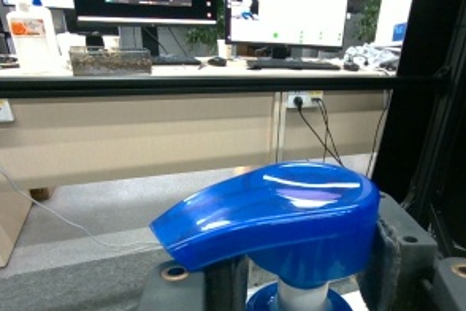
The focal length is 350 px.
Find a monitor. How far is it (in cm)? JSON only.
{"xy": [271, 23], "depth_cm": 163.3}
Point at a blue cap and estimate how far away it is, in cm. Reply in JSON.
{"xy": [290, 215], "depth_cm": 7.4}
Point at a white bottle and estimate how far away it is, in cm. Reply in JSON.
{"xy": [30, 21], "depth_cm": 106.7}
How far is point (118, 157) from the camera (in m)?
1.36
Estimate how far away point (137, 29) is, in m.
1.61
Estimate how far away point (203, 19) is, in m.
1.63
